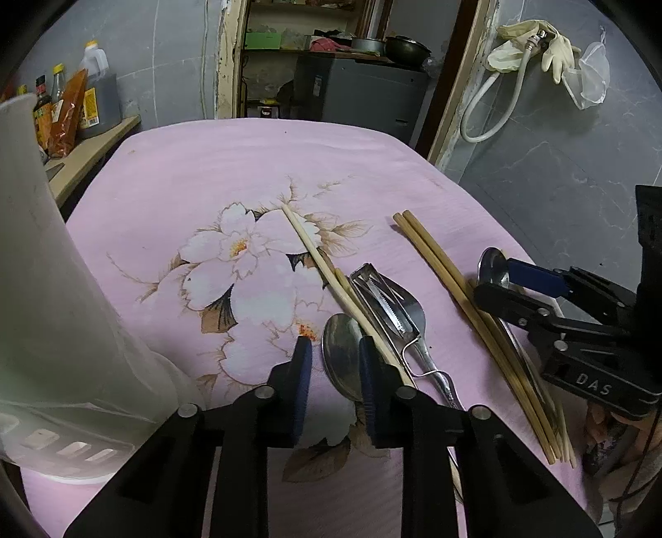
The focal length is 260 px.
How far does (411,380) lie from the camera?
0.126 meters

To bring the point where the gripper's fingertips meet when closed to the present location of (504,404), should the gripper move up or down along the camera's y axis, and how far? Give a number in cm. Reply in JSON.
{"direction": "down", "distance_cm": 4.4}

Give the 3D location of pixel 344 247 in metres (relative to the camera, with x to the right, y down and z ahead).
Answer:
(0.008, -0.023, 0.182)

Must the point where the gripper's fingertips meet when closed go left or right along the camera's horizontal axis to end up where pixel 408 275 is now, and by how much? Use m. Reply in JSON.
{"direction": "right", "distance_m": 0.054}

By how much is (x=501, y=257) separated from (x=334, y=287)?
0.403 ft

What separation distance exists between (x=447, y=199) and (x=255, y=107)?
1.672m

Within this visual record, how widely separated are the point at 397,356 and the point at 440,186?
0.228 meters

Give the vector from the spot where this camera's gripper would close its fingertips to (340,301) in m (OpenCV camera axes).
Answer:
(0.005, -0.022, 0.020)

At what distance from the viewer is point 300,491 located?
80mm

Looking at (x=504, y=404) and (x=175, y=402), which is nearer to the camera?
(x=175, y=402)

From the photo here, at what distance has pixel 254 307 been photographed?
0.135 metres

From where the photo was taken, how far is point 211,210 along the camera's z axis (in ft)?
0.594

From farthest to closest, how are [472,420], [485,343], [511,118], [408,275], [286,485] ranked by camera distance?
[511,118], [408,275], [485,343], [286,485], [472,420]

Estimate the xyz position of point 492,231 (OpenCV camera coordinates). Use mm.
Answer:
(171, -52, 230)

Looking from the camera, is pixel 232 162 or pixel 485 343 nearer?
pixel 485 343

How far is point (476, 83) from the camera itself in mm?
526

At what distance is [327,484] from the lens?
0.277 feet

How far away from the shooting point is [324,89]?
806 millimetres

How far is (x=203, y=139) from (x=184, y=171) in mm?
82

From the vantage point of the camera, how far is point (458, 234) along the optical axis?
213mm

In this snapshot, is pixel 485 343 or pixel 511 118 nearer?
pixel 485 343

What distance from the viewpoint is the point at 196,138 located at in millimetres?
257

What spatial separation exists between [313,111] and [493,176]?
79.0cm

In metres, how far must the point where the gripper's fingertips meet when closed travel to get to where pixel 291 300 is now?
0.035

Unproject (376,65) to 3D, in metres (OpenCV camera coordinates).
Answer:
(0.177, -0.866, 0.746)

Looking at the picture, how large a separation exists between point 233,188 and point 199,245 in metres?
0.073

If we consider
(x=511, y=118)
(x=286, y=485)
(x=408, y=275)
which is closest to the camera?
(x=286, y=485)
